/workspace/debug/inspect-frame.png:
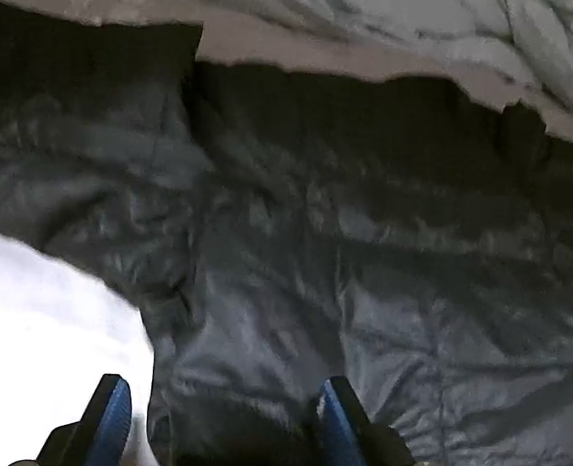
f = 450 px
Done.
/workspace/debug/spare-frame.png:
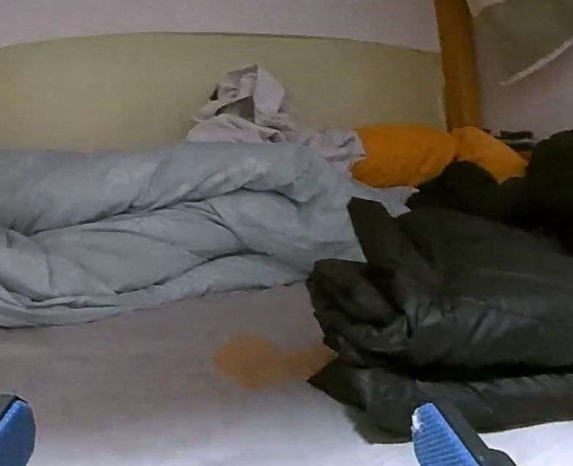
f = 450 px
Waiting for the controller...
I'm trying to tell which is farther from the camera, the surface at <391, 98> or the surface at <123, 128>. The surface at <391, 98>, by depth.
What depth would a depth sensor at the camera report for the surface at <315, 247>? The depth is 0.714 metres.
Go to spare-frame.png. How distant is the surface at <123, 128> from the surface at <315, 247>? The distance is about 0.561 metres.
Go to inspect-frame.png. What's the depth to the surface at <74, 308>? Estimated at 0.173 metres.
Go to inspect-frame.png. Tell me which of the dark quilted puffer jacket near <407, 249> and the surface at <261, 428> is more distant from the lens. I'd go with the dark quilted puffer jacket near <407, 249>.
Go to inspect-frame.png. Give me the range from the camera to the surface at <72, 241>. The camera is 0.182 metres from the surface at <72, 241>.
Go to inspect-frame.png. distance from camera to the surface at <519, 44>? That's 0.614 metres.
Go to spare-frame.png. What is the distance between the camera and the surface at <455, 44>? Maybe 1.220 metres.
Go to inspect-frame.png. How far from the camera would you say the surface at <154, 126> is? Depth: 0.217 metres.
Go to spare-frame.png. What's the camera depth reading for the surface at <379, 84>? Looks like 1.201 metres.
